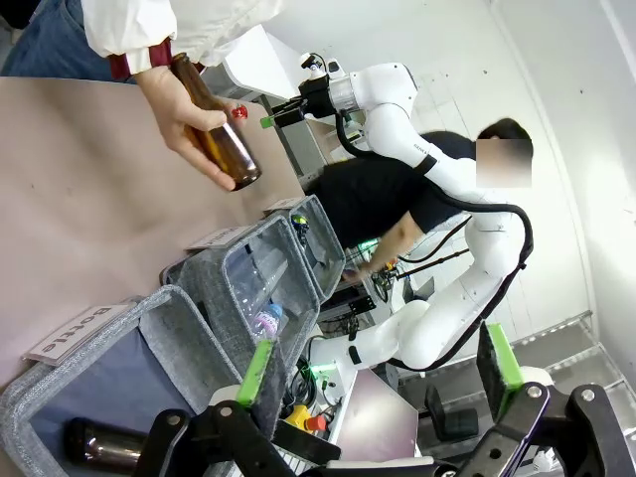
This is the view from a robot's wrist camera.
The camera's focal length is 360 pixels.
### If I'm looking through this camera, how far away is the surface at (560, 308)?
around 129.2 in

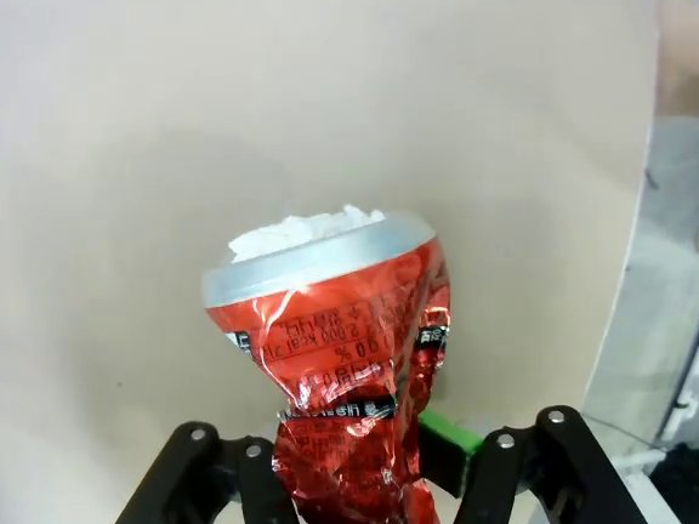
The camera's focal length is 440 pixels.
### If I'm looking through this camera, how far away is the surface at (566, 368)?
around 5.9 in

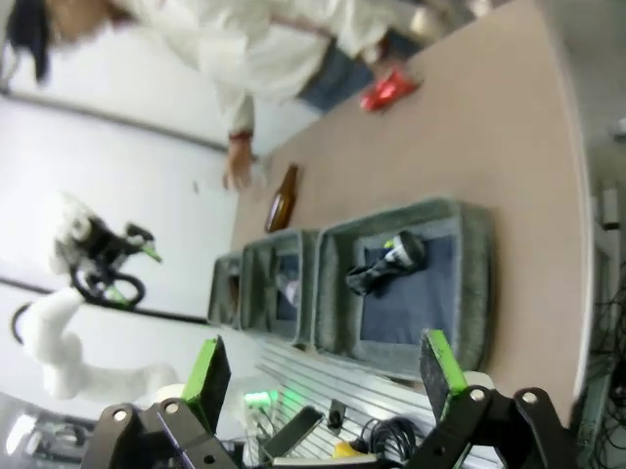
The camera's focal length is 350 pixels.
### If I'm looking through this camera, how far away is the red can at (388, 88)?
around 23.5 in

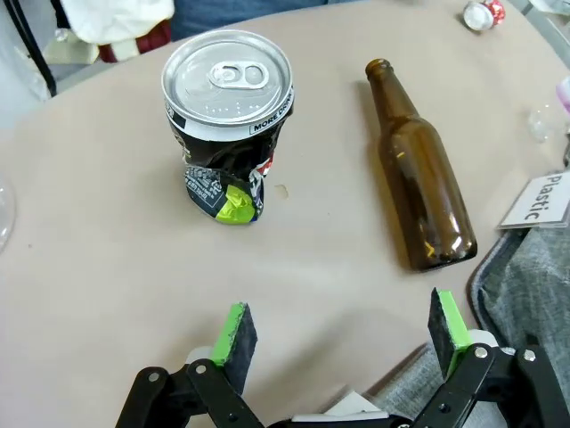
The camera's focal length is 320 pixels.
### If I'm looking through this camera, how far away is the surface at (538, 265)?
around 7.5 in

